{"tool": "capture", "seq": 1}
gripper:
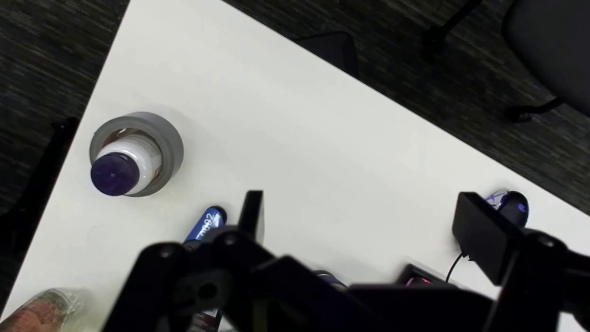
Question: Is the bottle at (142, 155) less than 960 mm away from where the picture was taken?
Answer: Yes

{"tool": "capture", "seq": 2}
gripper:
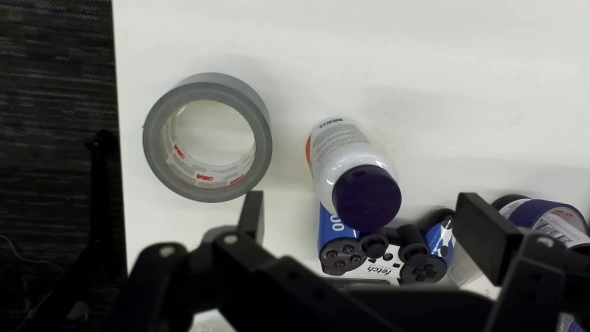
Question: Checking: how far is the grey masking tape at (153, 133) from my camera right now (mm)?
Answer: 274 mm

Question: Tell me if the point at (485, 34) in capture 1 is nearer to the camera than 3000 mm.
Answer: Yes

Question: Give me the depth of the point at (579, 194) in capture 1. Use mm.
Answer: 1428 mm

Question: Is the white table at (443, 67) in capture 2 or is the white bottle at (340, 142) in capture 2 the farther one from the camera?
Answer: The white table

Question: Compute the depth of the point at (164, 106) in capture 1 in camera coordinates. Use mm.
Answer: 465 mm

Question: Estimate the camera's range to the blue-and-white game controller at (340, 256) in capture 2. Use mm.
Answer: 336 mm

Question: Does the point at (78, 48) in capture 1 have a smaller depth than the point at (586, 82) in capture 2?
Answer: No

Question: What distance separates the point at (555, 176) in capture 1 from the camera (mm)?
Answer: 1397 mm

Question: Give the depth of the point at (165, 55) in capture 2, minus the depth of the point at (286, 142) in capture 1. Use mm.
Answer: -188 mm

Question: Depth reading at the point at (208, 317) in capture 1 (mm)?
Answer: 500 mm

